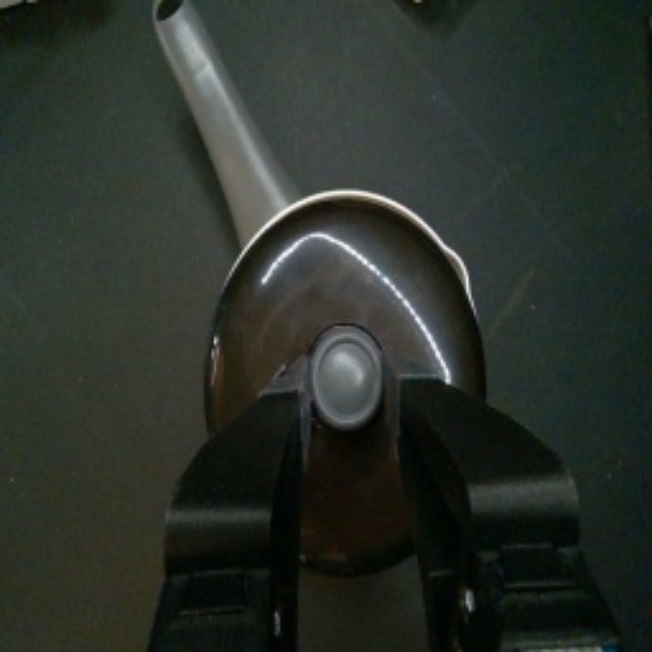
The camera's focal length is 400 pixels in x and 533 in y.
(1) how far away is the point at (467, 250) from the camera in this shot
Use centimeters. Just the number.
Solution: 19.1
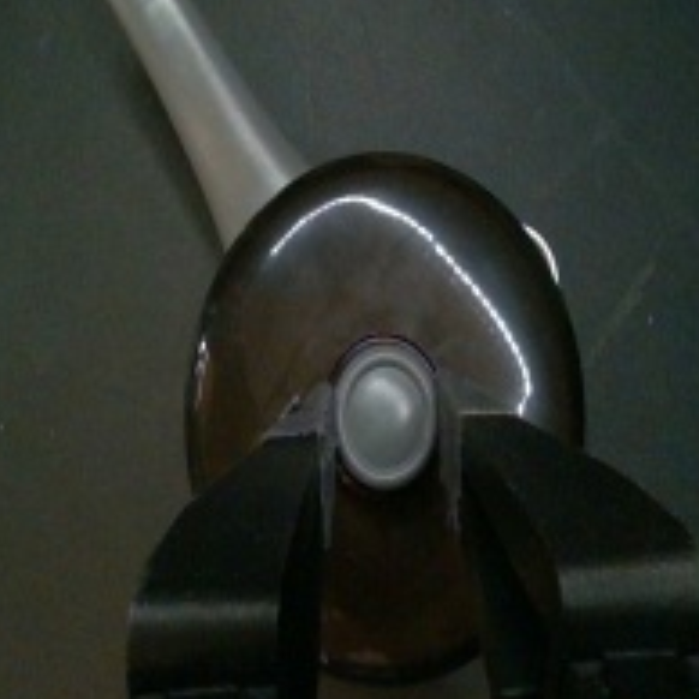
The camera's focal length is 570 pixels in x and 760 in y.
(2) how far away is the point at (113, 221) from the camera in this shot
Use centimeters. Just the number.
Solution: 19.5
